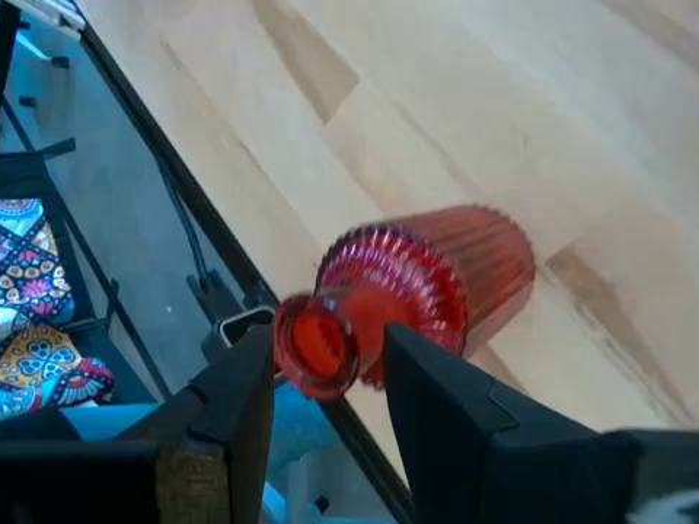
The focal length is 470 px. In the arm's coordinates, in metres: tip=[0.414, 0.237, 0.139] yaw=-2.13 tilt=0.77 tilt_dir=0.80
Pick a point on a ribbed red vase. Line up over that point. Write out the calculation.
Ribbed red vase: at (428, 271)
Spot straight below the gripper: (422, 301)
Offset right in the image ≈ 0.000 m
Offset up in the image ≈ 0.008 m
Image right, in the arm's axes = (cos(yaw), sin(yaw)) = (cos(-2.13), sin(-2.13)) = (-0.531, -0.848)
Image up, in the arm's axes = (-sin(yaw), cos(yaw)) = (0.848, -0.531)
Move = offset right * image right + offset up * image up = 0.000 * (-0.531, -0.848) + 0.008 * (0.848, -0.531) = (0.007, -0.004) m
Target = tip + move = (0.414, 0.237) + (0.007, -0.004) = (0.421, 0.233) m
Length of the move = sqrt(0.007^2 + (-0.004)^2) = 0.008 m
Already lined up (within 0.02 m)? 0.008 < 0.02, so yes
